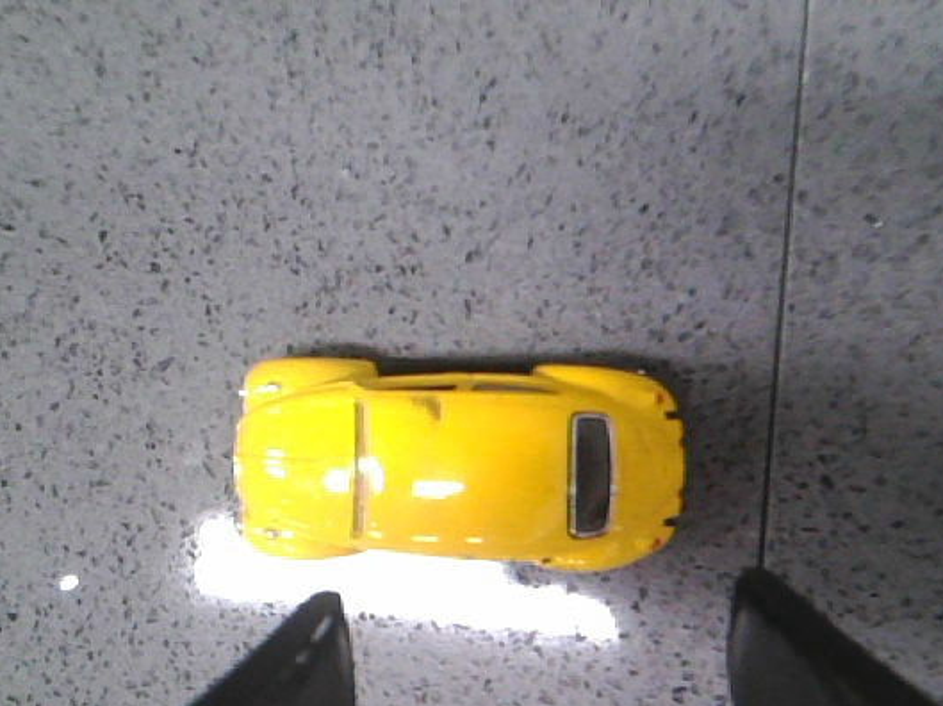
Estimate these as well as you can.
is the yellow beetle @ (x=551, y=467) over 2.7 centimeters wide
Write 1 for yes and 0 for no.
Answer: 1
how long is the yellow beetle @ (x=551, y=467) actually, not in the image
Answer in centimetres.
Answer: That's around 10.3 centimeters.
